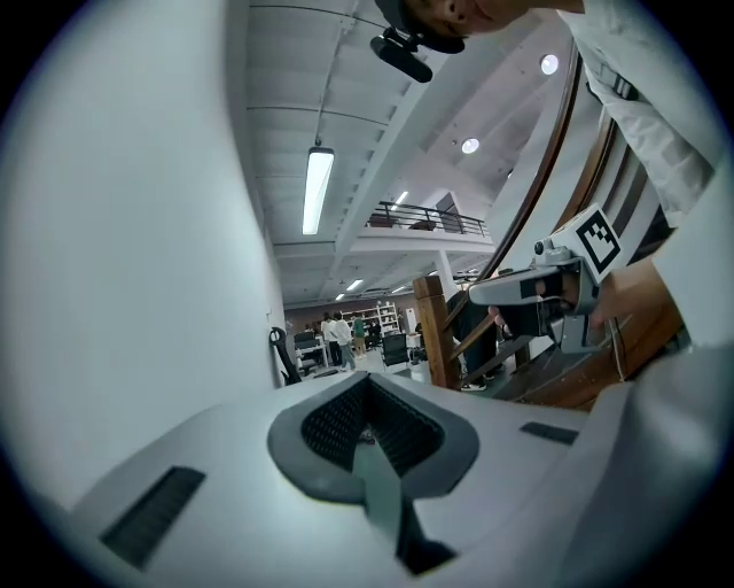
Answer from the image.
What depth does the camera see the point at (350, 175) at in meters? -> 1.73m
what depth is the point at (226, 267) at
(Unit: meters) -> 0.76m
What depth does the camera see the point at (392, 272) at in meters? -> 5.13m
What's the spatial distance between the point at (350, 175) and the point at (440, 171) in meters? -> 3.70m
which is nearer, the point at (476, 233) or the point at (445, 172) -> The point at (445, 172)
